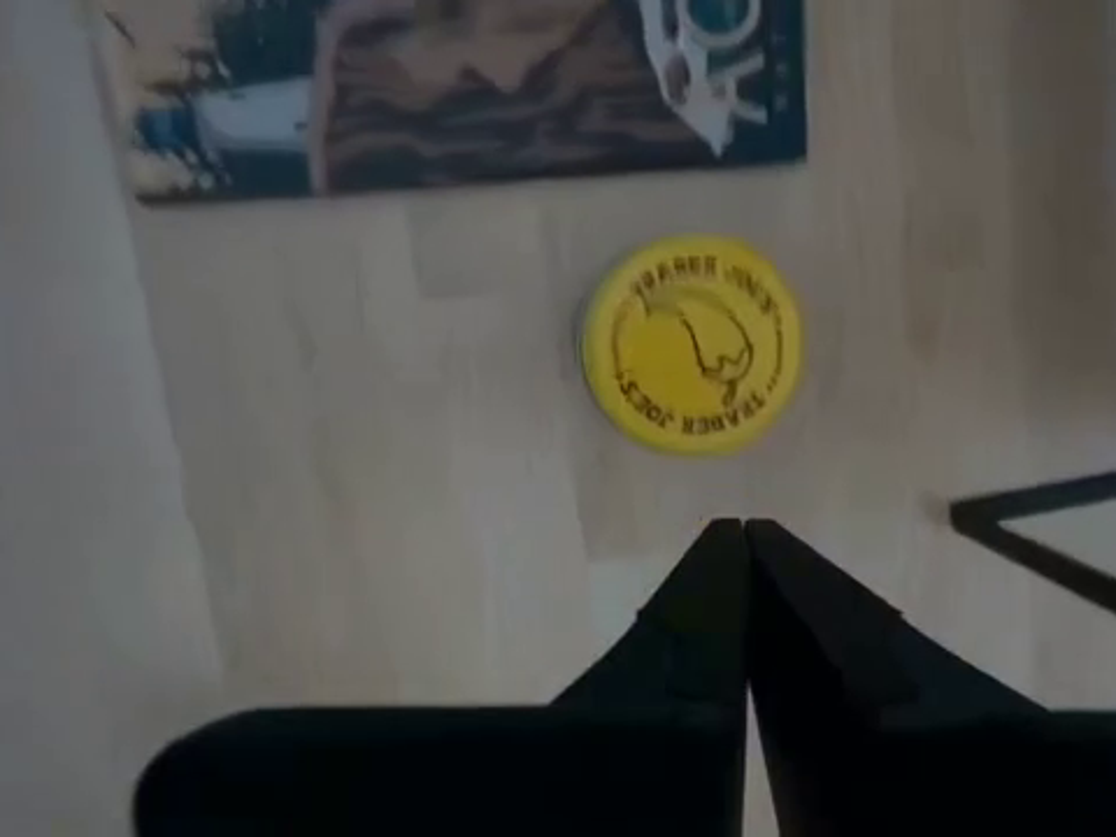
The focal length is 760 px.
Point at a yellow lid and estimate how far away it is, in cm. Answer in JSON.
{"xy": [694, 312], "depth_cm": 25.7}
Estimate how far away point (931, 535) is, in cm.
29.0
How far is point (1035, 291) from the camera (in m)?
0.284
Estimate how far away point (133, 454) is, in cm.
24.4
